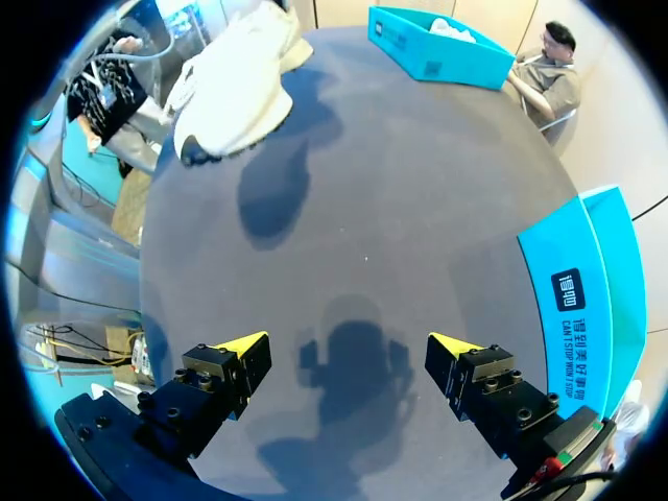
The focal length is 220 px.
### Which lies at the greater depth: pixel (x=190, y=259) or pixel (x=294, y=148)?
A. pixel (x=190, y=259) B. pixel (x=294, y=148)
B.

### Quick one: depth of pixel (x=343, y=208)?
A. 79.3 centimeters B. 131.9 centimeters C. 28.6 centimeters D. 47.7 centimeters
C.

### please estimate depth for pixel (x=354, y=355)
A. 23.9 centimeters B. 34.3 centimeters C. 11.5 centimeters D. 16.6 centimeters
A.

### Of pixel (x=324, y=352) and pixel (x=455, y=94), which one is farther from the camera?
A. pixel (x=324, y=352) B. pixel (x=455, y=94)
B.

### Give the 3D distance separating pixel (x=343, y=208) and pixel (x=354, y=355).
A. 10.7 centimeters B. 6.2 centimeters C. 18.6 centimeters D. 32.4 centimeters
C.

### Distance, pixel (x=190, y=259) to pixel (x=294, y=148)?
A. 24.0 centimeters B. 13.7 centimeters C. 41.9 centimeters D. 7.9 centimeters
A.

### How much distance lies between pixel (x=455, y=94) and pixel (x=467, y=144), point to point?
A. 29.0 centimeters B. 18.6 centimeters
B.

